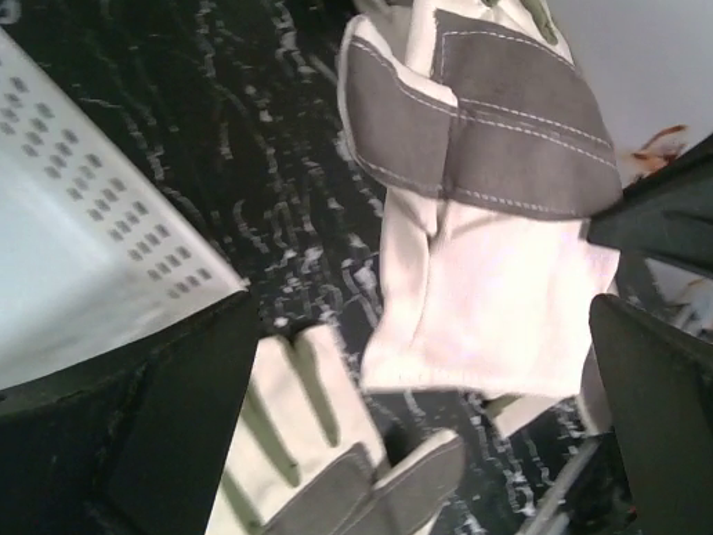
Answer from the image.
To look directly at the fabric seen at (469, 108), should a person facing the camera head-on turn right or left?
Left

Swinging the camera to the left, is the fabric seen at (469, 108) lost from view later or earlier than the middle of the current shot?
Earlier

